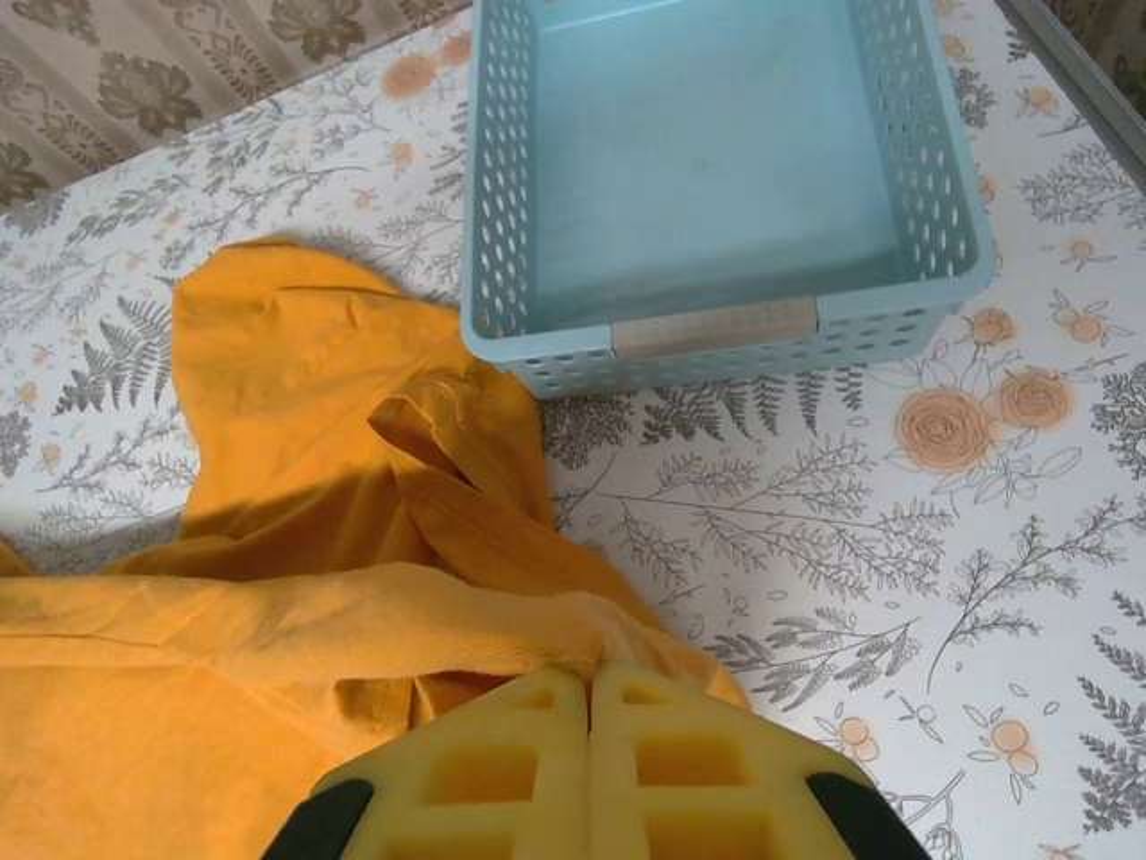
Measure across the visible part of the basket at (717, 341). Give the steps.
Physical size ≈ 21.2 cm
Opposite edges: (468, 198), (976, 198)
Apparent size = 976 - 468 = 508 px
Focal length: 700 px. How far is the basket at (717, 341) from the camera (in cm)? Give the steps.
Distance = focal length × physical size / apparent size = 700 × 21.2 / 508 = 29.2 cm
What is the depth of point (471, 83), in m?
0.346
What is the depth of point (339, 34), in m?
0.511
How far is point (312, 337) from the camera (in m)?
0.400
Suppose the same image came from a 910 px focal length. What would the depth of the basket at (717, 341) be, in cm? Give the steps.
Distance = focal length × physical size / apparent size = 910 × 21.2 / 508 = 38.0 cm
